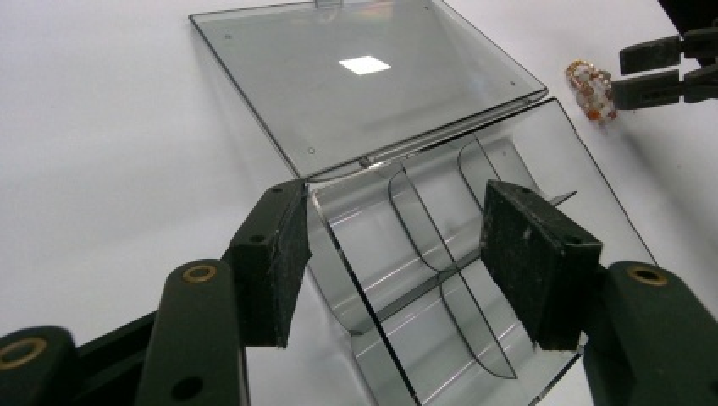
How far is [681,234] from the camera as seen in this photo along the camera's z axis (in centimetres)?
32.0

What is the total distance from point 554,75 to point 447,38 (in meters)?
0.114

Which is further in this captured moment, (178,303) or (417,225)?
(417,225)

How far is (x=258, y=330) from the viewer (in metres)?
0.076

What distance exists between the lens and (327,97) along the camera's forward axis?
0.717 ft

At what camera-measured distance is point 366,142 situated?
173mm

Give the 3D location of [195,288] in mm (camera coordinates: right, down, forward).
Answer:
(-29, 15, 64)

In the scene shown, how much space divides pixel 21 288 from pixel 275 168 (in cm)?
11.2

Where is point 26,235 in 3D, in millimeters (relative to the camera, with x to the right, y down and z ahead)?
(-131, 13, 144)

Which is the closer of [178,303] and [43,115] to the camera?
[178,303]

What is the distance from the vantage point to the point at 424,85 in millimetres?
252

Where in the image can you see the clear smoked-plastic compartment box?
(474,254)

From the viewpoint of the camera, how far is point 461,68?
10.77 inches

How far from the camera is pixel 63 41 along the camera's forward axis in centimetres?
17.2

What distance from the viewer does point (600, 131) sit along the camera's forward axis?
32.2cm

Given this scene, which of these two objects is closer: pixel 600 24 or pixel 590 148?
pixel 590 148

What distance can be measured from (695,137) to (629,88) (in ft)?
0.583
